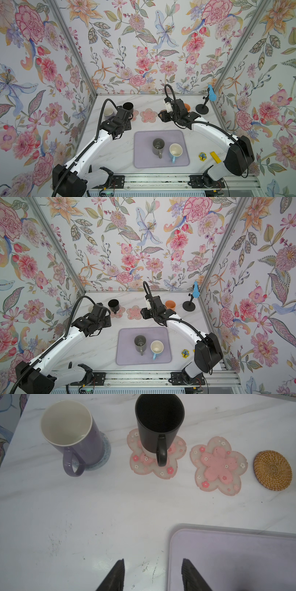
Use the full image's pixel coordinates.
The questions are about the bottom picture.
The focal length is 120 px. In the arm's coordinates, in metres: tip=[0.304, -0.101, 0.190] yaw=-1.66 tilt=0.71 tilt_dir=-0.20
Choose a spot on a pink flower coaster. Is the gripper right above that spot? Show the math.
Pink flower coaster: at (137, 466)
Where the gripper would land: (146, 542)
Gap right in the image ~ -0.023 m
Gap up in the image ~ 0.168 m
Image right, in the arm's axes = (cos(yaw), sin(yaw)) = (cos(-1.66), sin(-1.66)) = (-0.089, -0.996)
Image up, in the arm's axes = (-sin(yaw), cos(yaw)) = (0.996, -0.089)
Move = gap right * image right + gap up * image up = -0.023 * (-0.089, -0.996) + 0.168 * (0.996, -0.089) = (0.169, 0.008) m
Goal = tip + move = (0.304, -0.101) + (0.169, 0.008) = (0.473, -0.093) m
Length of the move = sqrt(0.169**2 + 0.008**2) = 0.169 m
Lined up (within 0.02 m)? 0.169 >= 0.02, so no
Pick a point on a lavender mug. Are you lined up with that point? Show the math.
Lavender mug: at (86, 442)
Where the gripper would land: (146, 542)
Gap right in the image ~ -0.110 m
Gap up in the image ~ 0.166 m
Image right, in the arm's axes = (cos(yaw), sin(yaw)) = (cos(-1.66), sin(-1.66)) = (-0.089, -0.996)
Image up, in the arm's axes = (-sin(yaw), cos(yaw)) = (0.996, -0.089)
Move = gap right * image right + gap up * image up = -0.110 * (-0.089, -0.996) + 0.166 * (0.996, -0.089) = (0.175, 0.095) m
Goal = tip + move = (0.304, -0.101) + (0.175, 0.095) = (0.479, -0.006) m
Length of the move = sqrt(0.175**2 + 0.095**2) = 0.199 m
Lined up (within 0.02 m)? 0.199 >= 0.02, so no
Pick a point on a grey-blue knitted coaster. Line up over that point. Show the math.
Grey-blue knitted coaster: at (105, 455)
Where the gripper would land: (146, 542)
Gap right in the image ~ -0.103 m
Gap up in the image ~ 0.189 m
Image right, in the arm's axes = (cos(yaw), sin(yaw)) = (cos(-1.66), sin(-1.66)) = (-0.089, -0.996)
Image up, in the arm's axes = (-sin(yaw), cos(yaw)) = (0.996, -0.089)
Move = gap right * image right + gap up * image up = -0.103 * (-0.089, -0.996) + 0.189 * (0.996, -0.089) = (0.197, 0.086) m
Goal = tip + move = (0.304, -0.101) + (0.197, 0.086) = (0.501, -0.015) m
Length of the move = sqrt(0.197**2 + 0.086**2) = 0.215 m
Lined up before the move (within 0.02 m)? 0.215 >= 0.02, so no
